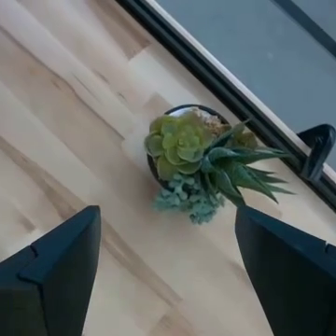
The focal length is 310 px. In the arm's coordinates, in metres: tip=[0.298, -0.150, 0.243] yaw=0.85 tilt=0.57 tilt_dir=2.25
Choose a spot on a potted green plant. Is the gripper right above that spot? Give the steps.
Potted green plant: pixel (200, 159)
Where the gripper would land: (132, 225)
Offset right in the image: about 0.061 m
Offset up in the image: about 0.064 m
Image right, in the arm's axes = (cos(yaw), sin(yaw)) = (cos(0.85), sin(0.85)) = (0.660, 0.751)
Image up, in the arm's axes = (-sin(yaw), cos(yaw)) = (-0.751, 0.660)
Move = offset right * image right + offset up * image up = 0.061 * (0.660, 0.751) + 0.064 * (-0.751, 0.660) = (-0.008, 0.088) m
Goal = tip + move = (0.298, -0.150) + (-0.008, 0.088) = (0.290, -0.062) m
Length of the move = sqrt((-0.008)^2 + 0.088^2) = 0.088 m
Lined up (within 0.02 m)? 0.088 >= 0.02, so no
